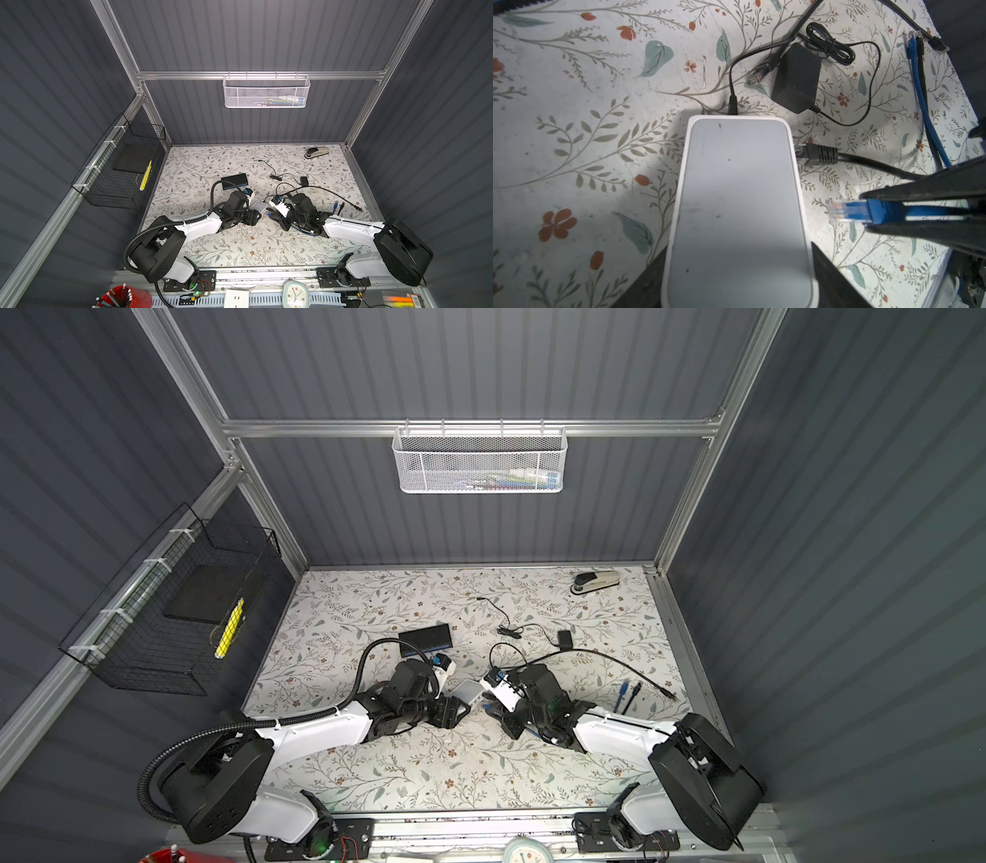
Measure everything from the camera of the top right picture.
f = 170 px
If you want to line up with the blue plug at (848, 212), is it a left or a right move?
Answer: right
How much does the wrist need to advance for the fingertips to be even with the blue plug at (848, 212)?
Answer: 10 millimeters
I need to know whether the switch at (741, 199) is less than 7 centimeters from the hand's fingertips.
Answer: yes
